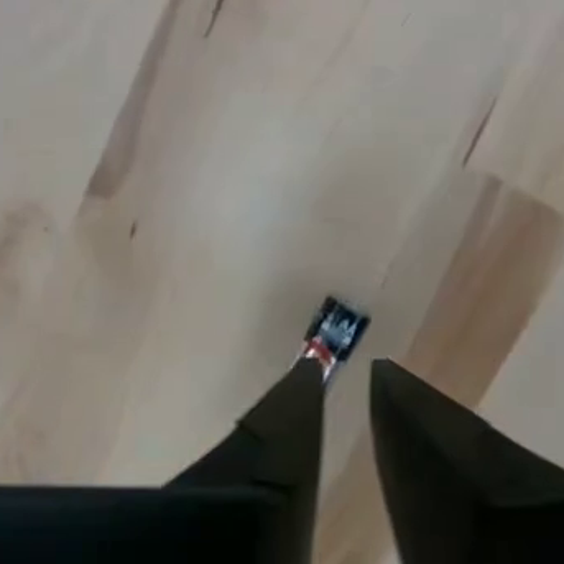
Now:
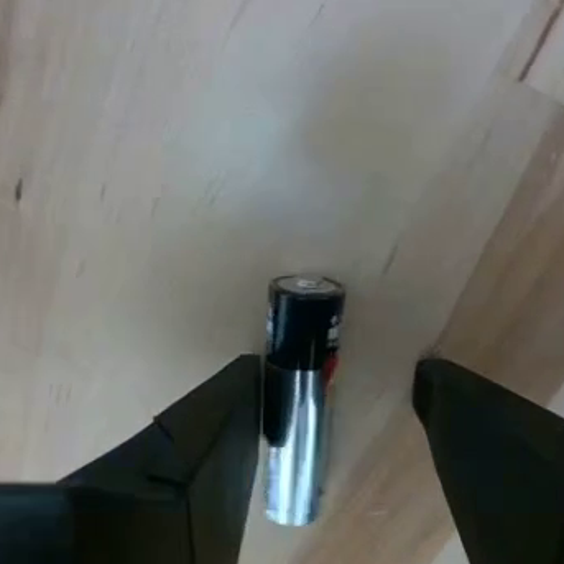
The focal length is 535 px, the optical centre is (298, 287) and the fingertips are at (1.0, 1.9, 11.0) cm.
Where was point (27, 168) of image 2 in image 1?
[140, 216]
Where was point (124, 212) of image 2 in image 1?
[204, 246]
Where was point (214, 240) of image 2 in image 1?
[262, 268]
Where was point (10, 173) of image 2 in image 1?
[128, 219]
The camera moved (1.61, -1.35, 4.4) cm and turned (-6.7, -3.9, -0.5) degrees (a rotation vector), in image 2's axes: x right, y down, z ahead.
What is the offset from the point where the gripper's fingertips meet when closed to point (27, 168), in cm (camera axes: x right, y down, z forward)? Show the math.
Match in image 1: (140, 216)
Lens distortion: small
With the camera's turn undone = (140, 216) rotated by (6.7, 3.9, 0.5) degrees = (177, 152)
Parallax in x = 177 - 27 = 150 px
Pixels from centre = 177 - 298 = -121 px
Depth = (focal length × move right - pixels from centre × move ahead) / parallax = (535 × 1.61 - (-121) × 4.4) / 150 = (861.35 - (-532.4)) / 150 = 1393.75 / 150 = 9.3 cm
Right of the camera = (x - centre x) × depth / focal length = (27 - 298) × 9.3 / 535 = -4.7 cm
Down from the camera = (y - centre y) × depth / focal length = (168 - 287) × 9.3 / 535 = -2.1 cm
Offset = (right, down, depth) - fingertips = (-4.7, -2.1, 9.3) - (1.0, 1.9, 11.0) = (-5.7, -4.0, -1.7) cm
Between the fingers? no
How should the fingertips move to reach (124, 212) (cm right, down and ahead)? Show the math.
Match in image 1: (204, 246)
Lens distortion: small
With the camera's turn undone = (204, 246) rotated by (6.7, 3.9, 0.5) degrees = (241, 182)
Parallax in x = 241 - 124 = 117 px
Pixels from centre = 241 - 298 = -57 px
Depth = (focal length × move right - pixels from centre × move ahead) / parallax = (535 × 1.61 - (-57) × 4.4) / 117 = (861.35 - (-250.8)) / 117 = 1112.15 / 117 = 9.5 cm
Right of the camera = (x - centre x) × depth / focal length = (124 - 298) × 9.5 / 535 = -3.1 cm
Down from the camera = (y - centre y) × depth / focal length = (212 - 287) × 9.5 / 535 = -1.3 cm
Offset = (right, down, depth) - fingertips = (-3.1, -1.3, 9.5) - (1.0, 1.9, 11.0) = (-4.1, -3.2, -1.5) cm
Between the fingers? no
